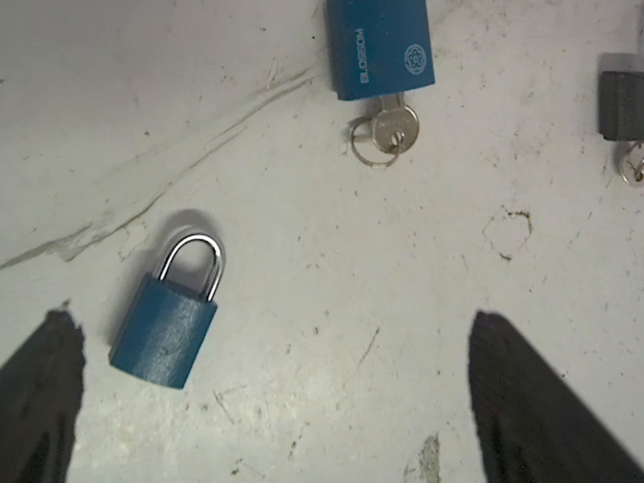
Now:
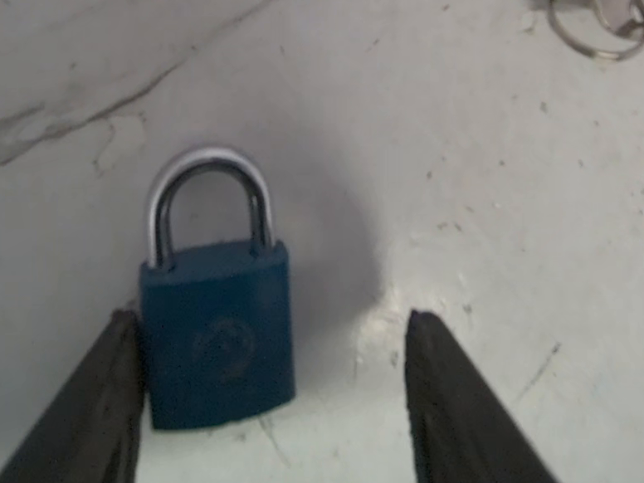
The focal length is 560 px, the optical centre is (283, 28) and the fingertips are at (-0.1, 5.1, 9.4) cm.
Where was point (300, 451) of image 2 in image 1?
[239, 413]
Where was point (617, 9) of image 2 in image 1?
[385, 139]
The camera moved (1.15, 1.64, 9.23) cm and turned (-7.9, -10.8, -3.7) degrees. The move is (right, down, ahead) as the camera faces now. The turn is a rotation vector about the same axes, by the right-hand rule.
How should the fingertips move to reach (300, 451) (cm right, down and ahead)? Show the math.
Same point in image 1: (239, 413)
Lens distortion: small, but non-square pixels can throw off triangulation
Depth ≈ 10.6 cm
Right of the camera ≈ 0.3 cm
Down from the camera ≈ 7.5 cm
From the fingertips = (right, down, depth) - fingertips = (0.3, 7.5, 10.6) - (-0.1, 5.1, 9.4) = (0.4, 2.4, 1.2) cm
If I closed now, would that point be between the fingertips? no
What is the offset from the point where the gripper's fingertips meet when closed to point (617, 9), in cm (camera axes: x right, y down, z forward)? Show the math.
Same point in image 1: (385, 139)
Lens distortion: small
Without the rotation = (385, 139) rotated by (7.9, 10.8, 3.7) degrees = (491, 74)
Parallax in x = 491 - 617 = -126 px
Pixels from centre = 491 - 283 = 208 px
Depth = (focal length · move right - pixels from centre · move ahead) / parallax = (560 · 1.15 - 208 · 9.23) / (-126) = (644 - 1919.84) / (-126) = -1275.84 / (-126) = 10.1 cm
Right of the camera = (x - centre x) · depth / focal length = (617 - 283) · 10.1 / 560 = 6.0 cm
Down from the camera = (y - centre y) · depth / focal length = (9 - 28) · 10.1 / 560 = -0.3 cm
From the fingertips = (right, down, depth) - fingertips = (6.0, -0.3, 10.1) - (-0.1, 5.1, 9.4) = (6.1, -5.4, 0.7) cm
If I closed now, would that point be between the fingertips? no
